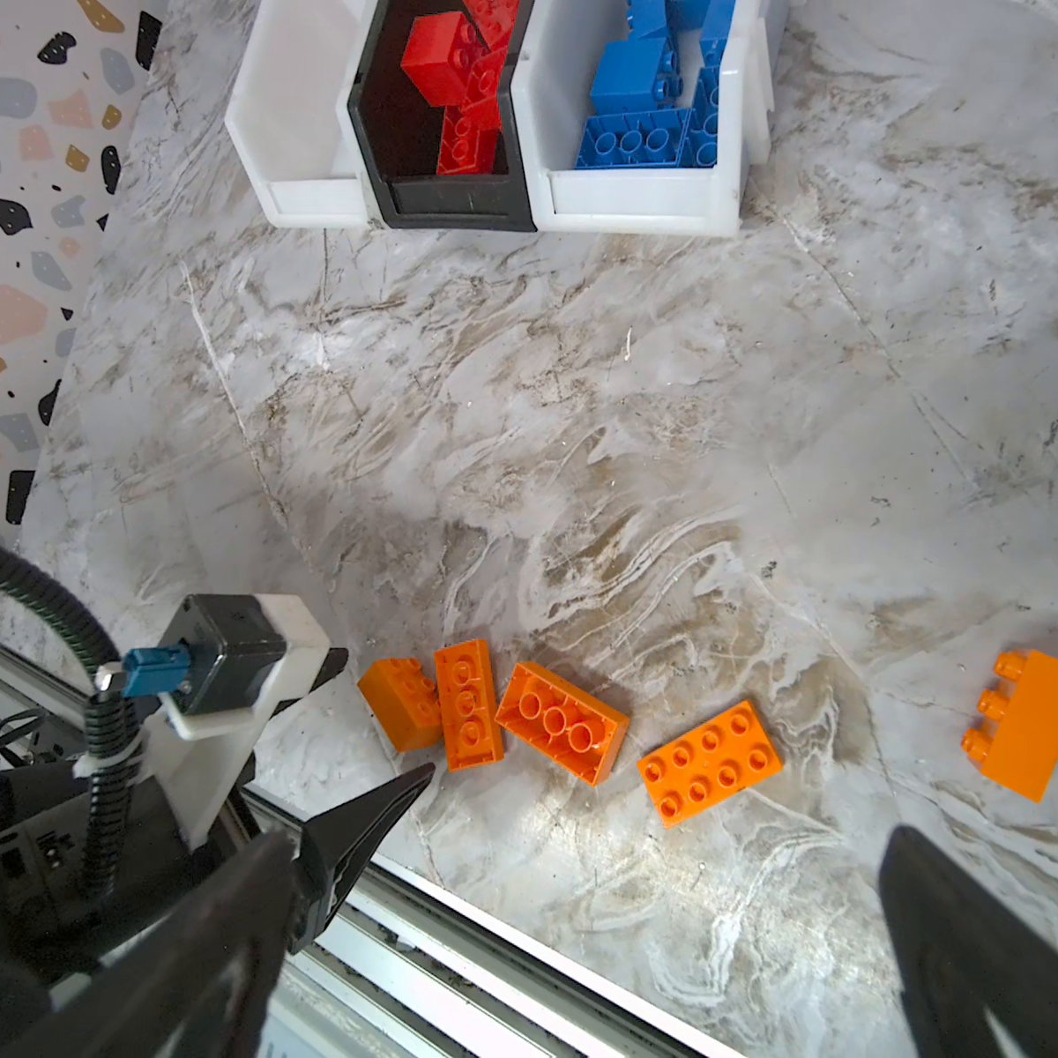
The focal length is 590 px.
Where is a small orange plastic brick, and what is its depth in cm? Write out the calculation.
Location: (1020, 736)
Opposite edges: (997, 782), (1051, 655)
Apparent size = √((1051 − 997)² + (782 − 655)²) = 138 px
Actual size ≈ 4.7 cm
Depth = focal length × actual size ÷ apparent size = 590 × 4.7 ÷ 138 = 20.1 cm
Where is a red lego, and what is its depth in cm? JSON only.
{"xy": [444, 49], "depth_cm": 35.9}
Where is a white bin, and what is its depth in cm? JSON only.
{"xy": [579, 200], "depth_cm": 32.6}
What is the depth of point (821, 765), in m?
0.27
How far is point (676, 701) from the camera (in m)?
0.30
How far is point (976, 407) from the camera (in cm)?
26.6
